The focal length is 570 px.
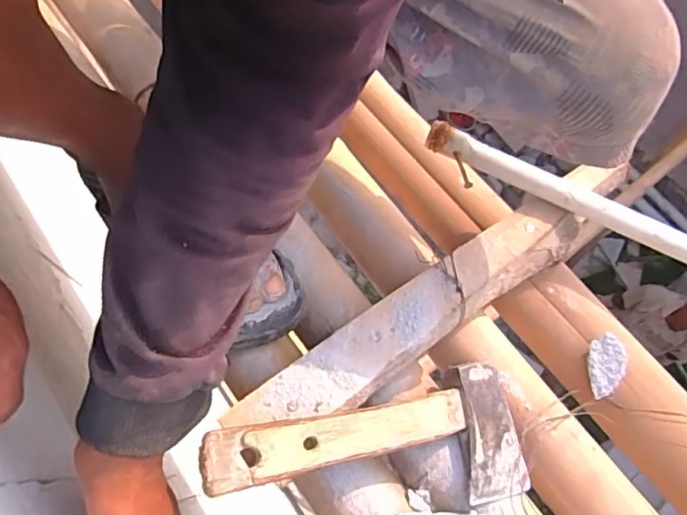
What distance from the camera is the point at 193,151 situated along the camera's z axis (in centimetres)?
27.4

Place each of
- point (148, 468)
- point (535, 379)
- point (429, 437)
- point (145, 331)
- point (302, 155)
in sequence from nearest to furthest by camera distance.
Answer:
1. point (302, 155)
2. point (145, 331)
3. point (148, 468)
4. point (429, 437)
5. point (535, 379)

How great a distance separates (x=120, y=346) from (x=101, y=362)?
20mm

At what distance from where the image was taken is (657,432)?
439 millimetres

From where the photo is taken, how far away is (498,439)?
0.433 metres

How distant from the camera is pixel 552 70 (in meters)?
0.330

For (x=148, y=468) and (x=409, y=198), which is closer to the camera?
(x=148, y=468)

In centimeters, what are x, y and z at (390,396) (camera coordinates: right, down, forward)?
(3.8, 11.0, 45.6)

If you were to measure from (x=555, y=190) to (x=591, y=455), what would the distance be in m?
0.217

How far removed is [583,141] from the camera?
0.354 m

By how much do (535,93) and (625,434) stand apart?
293 mm

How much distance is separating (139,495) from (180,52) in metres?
0.261

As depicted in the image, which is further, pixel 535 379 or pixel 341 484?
pixel 535 379

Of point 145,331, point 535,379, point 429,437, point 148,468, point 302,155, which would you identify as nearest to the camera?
point 302,155

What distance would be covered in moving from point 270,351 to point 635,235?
32.3 centimetres

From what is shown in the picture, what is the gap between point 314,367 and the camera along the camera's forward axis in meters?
0.427

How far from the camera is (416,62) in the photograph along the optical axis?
352 millimetres

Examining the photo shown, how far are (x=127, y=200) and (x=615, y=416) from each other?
1.319 ft

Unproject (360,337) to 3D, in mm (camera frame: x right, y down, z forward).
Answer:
(13, 61, 438)

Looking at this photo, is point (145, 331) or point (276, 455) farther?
point (276, 455)

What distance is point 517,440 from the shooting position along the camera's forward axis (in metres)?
0.435

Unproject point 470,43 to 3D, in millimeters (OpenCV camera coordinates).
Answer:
(79, -133, 342)

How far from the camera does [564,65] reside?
12.83 inches
